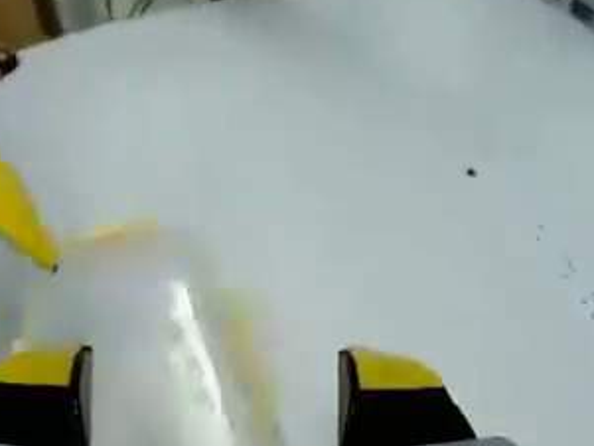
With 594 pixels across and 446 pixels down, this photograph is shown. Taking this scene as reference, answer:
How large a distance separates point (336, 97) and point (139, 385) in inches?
13.27

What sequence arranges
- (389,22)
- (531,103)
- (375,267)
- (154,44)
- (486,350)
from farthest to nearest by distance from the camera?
(389,22) → (154,44) → (531,103) → (375,267) → (486,350)

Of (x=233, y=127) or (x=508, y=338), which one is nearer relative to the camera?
(x=508, y=338)

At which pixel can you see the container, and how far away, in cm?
(170, 407), 22.4 cm

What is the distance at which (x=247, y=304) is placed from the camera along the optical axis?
0.274 metres

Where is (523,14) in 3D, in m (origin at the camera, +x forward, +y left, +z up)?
(0.657, -0.467, 0.373)

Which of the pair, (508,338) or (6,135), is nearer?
(508,338)

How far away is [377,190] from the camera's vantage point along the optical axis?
346 mm

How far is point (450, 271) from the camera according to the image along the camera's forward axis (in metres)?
0.296

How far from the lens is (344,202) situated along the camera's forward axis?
336mm

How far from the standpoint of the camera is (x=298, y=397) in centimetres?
23.5

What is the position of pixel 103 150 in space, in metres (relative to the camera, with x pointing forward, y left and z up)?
(0.366, 0.184, 0.067)

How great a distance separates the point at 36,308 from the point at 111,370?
7.8 centimetres

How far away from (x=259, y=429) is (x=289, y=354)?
5.1cm

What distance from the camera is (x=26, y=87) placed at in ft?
1.460

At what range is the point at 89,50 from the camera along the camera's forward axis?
20.07 inches

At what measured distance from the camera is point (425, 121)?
1.346 feet

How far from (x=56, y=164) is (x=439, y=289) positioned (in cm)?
35.3
